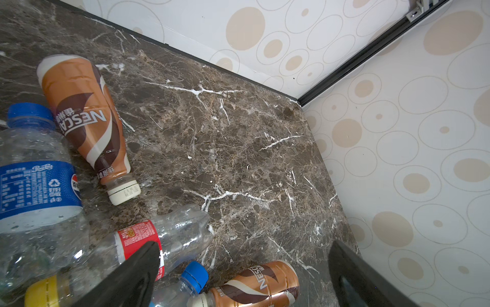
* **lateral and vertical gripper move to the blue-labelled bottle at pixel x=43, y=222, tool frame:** 16.0 cm left, 2.1 cm down
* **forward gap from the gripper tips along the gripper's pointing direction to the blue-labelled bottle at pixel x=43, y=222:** 4.1 cm
